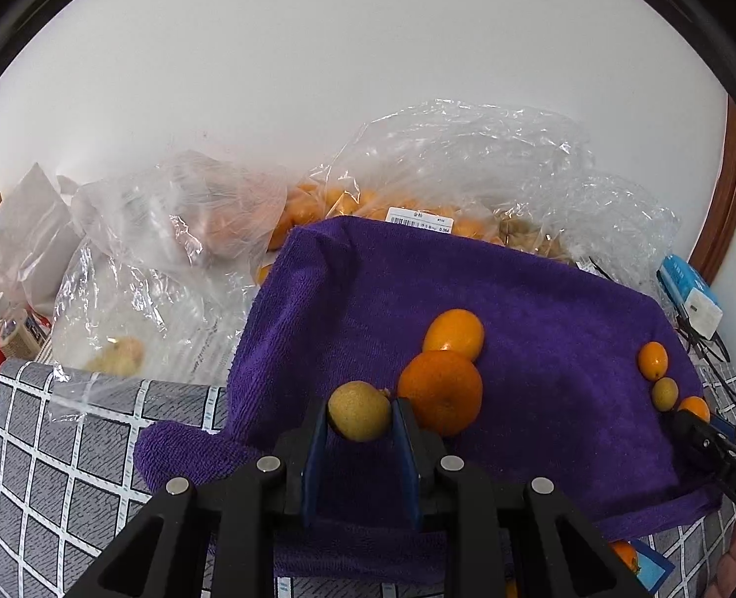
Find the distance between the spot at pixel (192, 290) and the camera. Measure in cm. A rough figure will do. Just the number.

17

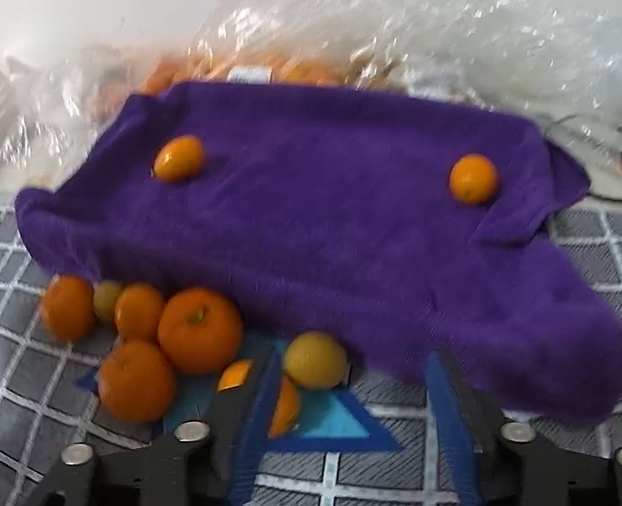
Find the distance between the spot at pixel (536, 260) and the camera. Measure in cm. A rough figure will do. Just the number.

18

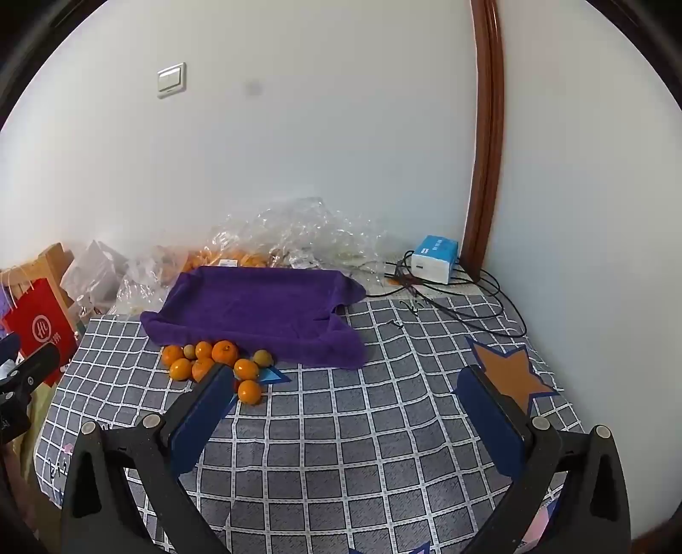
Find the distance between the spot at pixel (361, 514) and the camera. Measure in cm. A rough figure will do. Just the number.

20

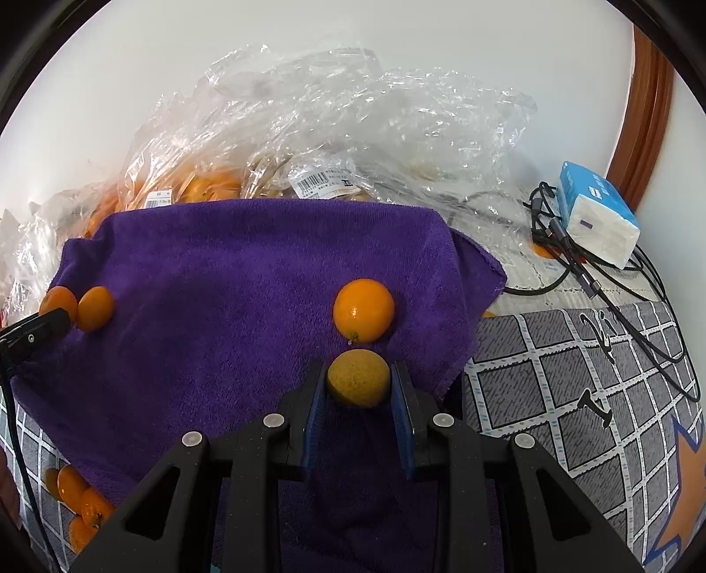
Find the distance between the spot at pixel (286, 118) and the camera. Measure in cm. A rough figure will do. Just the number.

22

